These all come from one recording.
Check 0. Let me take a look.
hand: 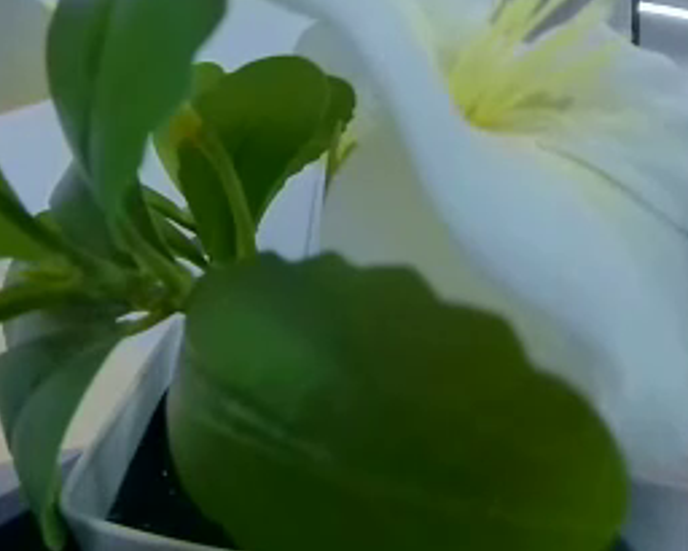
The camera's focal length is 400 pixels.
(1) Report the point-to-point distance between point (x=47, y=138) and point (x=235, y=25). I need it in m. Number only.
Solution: 0.601
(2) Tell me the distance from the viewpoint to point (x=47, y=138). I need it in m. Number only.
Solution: 0.554
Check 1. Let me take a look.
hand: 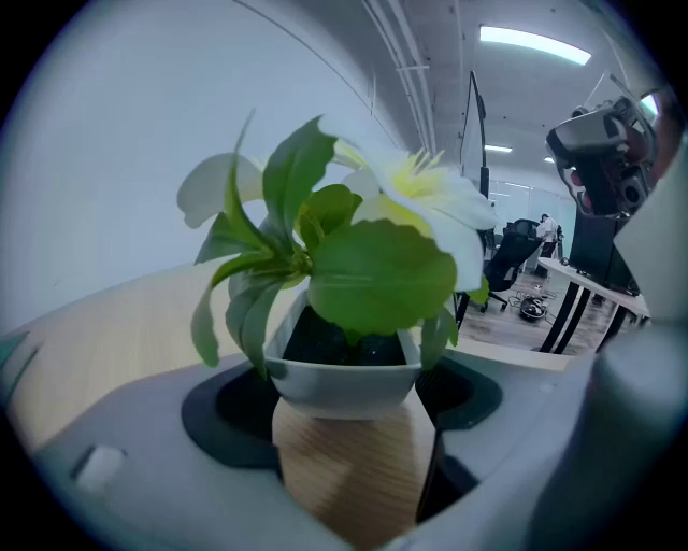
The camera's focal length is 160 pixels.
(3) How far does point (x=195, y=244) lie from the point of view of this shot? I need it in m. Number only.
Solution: 0.407
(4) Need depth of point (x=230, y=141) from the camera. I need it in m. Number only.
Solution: 0.448
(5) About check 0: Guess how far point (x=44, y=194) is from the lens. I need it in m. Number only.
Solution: 0.570
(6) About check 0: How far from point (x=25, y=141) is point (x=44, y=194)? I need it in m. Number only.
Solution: 0.100
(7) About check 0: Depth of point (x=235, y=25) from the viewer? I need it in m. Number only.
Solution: 0.917
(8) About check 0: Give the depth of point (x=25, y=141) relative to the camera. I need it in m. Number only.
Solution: 0.518
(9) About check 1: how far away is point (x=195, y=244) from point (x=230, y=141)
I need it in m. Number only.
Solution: 0.424
